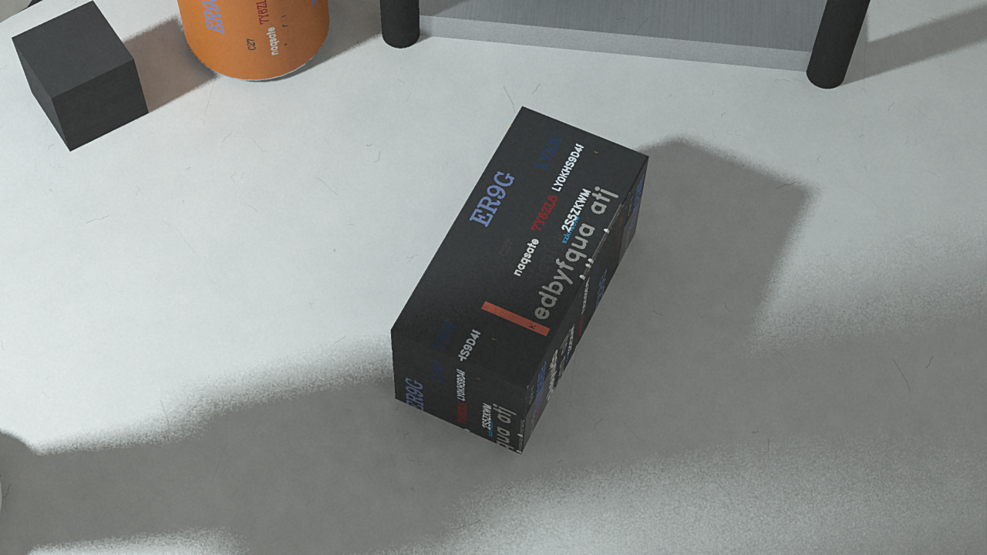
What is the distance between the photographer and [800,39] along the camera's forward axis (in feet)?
2.67

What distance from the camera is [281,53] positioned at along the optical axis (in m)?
0.80

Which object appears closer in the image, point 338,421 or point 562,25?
point 338,421

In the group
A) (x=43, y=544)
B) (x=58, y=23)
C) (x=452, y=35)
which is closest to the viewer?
(x=43, y=544)

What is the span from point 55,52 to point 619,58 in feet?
0.92

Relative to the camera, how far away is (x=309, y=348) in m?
0.74

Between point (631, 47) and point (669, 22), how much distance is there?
0.074 ft

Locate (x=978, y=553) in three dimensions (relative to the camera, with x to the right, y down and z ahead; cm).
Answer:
(20.8, 11.9, 69.2)

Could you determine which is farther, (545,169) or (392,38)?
(392,38)

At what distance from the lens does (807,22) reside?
81.9cm

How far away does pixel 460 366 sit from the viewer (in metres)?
0.67

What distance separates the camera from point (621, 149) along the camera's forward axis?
71.6 centimetres

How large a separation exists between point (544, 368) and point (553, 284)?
1.39 inches

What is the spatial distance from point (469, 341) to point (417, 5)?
21.7 centimetres

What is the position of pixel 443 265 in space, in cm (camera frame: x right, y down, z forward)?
(-2.1, -0.5, 68.3)

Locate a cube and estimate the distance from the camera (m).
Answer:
[81, 75], 0.759 m

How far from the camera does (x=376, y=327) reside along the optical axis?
742 millimetres

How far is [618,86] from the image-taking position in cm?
81.6
